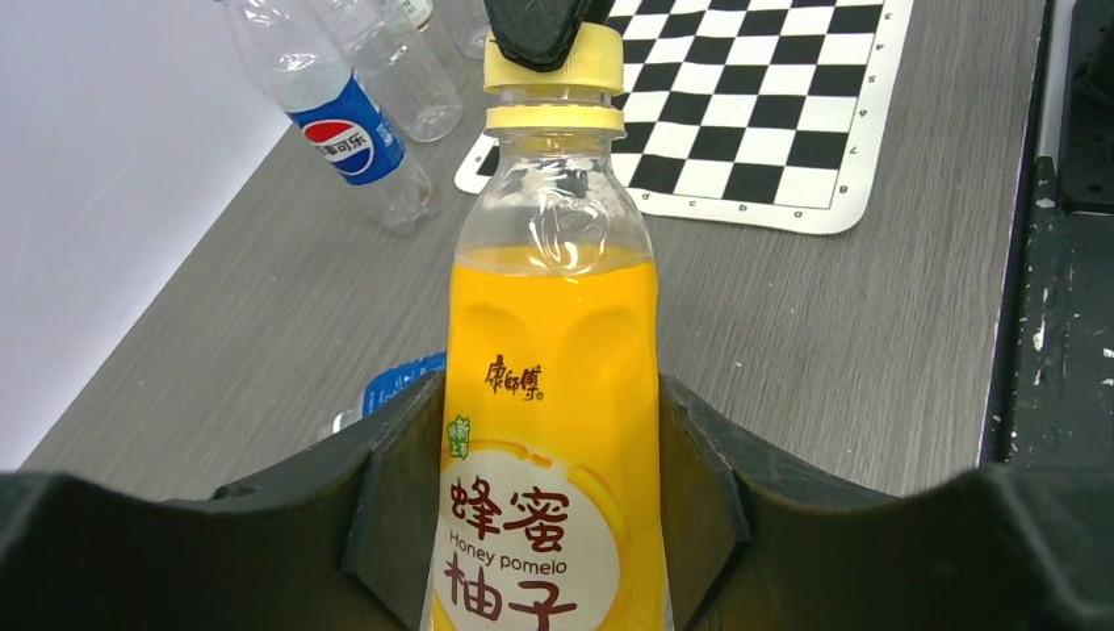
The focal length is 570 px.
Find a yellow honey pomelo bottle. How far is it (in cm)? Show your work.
Location: (551, 395)
Opposite edges: (449, 327), (656, 327)
Size in pixels = 656 − 449 = 207 px
Real size ≈ 4.5 cm
Depth = focal length × real size / size in pixels = 570 × 4.5 / 207 = 12.4 cm
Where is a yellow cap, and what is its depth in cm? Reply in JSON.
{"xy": [590, 66], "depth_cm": 10.9}
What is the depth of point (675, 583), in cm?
11.5
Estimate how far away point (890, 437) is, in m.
0.30
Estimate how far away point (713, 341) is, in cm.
36.5
